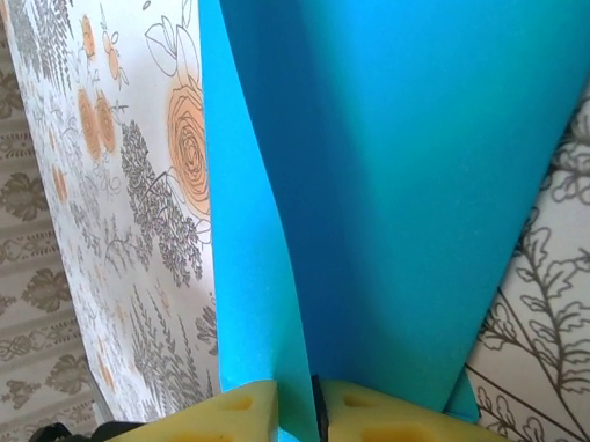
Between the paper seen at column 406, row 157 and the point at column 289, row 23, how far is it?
Approximately 3.2 centimeters
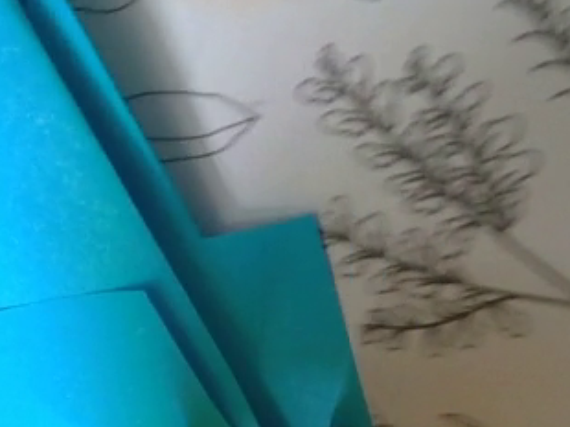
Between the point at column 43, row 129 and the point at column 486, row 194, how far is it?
Approximately 4.9 centimeters
